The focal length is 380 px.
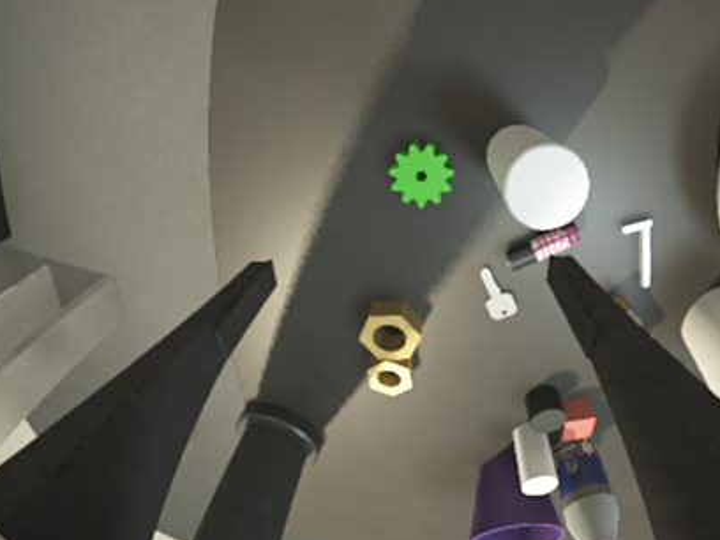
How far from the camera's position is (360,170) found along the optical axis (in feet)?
0.783

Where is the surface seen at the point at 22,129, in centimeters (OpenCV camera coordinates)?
(-175.7, -56.9, 134.1)

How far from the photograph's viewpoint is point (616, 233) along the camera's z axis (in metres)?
0.220

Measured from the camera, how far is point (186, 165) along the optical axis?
1197mm

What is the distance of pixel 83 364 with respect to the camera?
6.588 ft

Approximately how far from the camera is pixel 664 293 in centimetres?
23.2

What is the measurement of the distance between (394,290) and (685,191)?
224mm

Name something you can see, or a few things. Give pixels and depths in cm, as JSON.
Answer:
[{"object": "hex key", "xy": [645, 244], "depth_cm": 21.2}, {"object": "gear", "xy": [422, 184], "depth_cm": 22.0}, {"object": "cylinder", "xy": [537, 177], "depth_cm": 14.6}, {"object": "nut", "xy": [389, 341], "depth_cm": 28.6}, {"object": "battery", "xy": [544, 246], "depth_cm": 22.2}, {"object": "cap", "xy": [544, 408], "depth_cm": 27.0}]

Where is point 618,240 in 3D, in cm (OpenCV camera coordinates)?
(17.7, -1.5, 22.2)

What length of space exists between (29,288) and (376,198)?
2.222 m

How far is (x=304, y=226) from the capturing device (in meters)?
0.266

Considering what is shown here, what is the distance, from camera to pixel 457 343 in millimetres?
286

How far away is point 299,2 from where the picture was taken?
19.7 cm
